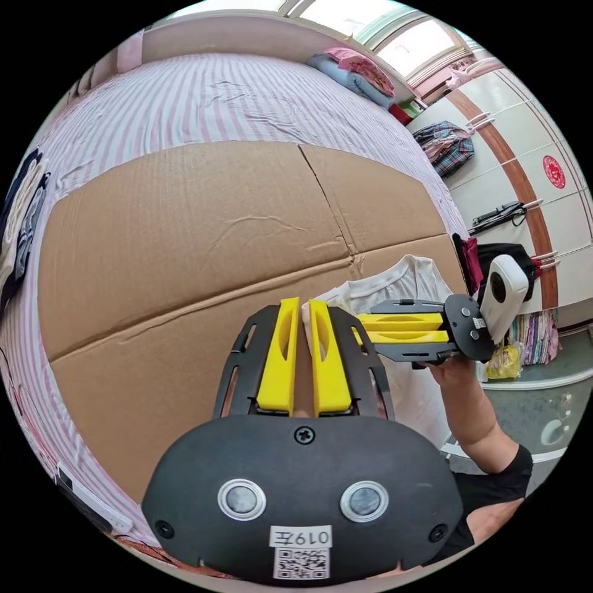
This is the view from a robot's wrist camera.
Estimate the distance from the camera to the surface at (206, 228). The depth is 23.1 centimeters.
Along the viewing direction, how far away is the surface at (324, 274)? Somewhere near 31.0 centimeters.
From the camera, how far is the surface at (417, 230)? I'd estimate 51.9 centimeters.
Estimate depth: the surface at (388, 273). Maybe 38.2 centimeters.
What's the distance to the surface at (209, 374) from the camera position? About 20.9 centimeters from the camera.
Estimate the distance from the camera to the surface at (209, 411). The depth is 19.9 centimeters.
